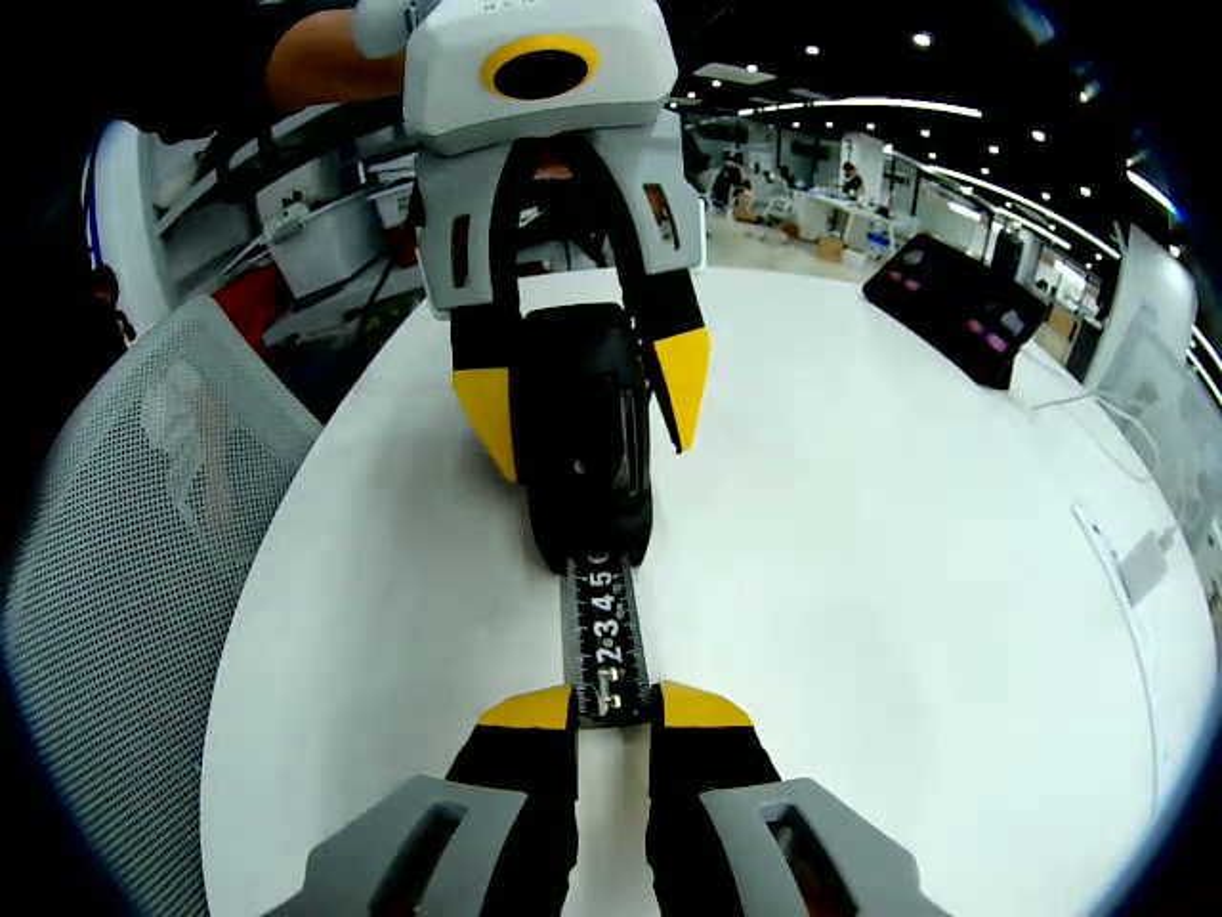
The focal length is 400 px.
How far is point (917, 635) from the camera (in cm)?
12.6
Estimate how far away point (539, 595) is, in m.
0.155
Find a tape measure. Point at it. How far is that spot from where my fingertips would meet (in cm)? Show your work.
Where the fingertips would meet: at (626, 672), depth: about 12.5 cm
Tape measure: at (604, 650), depth: about 12.6 cm
Ahead = object depth - fingertip depth = 12.6 - 12.5 = 0.1 cm
Right of the fingertips: about -0.8 cm
Down from the fingertips: about -0.8 cm
Total distance = sqrt(ahead^2 + right^2 + down^2) = sqrt(0.1^2 + (-0.8)^2 + (-0.8)^2) = 1.1 cm
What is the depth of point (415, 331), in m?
0.358
